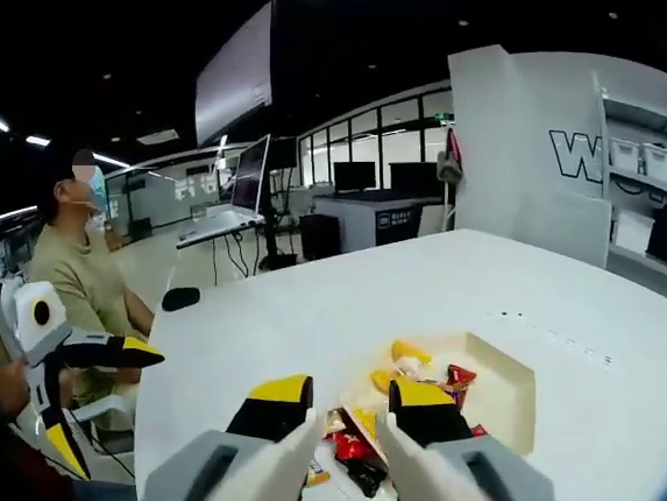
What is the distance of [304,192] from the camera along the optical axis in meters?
4.779

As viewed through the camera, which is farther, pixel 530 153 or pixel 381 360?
pixel 530 153

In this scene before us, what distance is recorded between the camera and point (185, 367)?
28.8cm

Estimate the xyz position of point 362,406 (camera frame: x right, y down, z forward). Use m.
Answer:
(0.027, 0.152, 0.206)

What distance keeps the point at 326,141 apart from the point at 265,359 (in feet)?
18.122

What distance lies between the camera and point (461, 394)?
7.87 inches

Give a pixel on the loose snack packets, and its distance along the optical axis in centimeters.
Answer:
(350,447), 16.3 centimeters

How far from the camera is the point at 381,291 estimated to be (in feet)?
1.616

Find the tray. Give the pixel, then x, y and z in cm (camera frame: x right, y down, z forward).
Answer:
[508, 383], at (20.7, 15.6, 20.6)

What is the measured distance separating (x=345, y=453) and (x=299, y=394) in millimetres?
142

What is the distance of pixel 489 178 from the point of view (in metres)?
2.085

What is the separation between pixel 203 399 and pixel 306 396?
25.2 centimetres

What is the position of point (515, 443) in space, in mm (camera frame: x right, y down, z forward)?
(167, 176, 125)

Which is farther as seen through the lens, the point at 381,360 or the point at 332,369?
the point at 332,369

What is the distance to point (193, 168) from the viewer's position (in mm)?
5071

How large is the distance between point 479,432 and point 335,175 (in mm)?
2863

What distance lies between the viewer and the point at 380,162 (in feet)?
13.849

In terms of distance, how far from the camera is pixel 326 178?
17.593ft

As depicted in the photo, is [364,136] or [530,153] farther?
[364,136]

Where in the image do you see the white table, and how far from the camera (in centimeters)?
[310,313], 43.1 centimeters
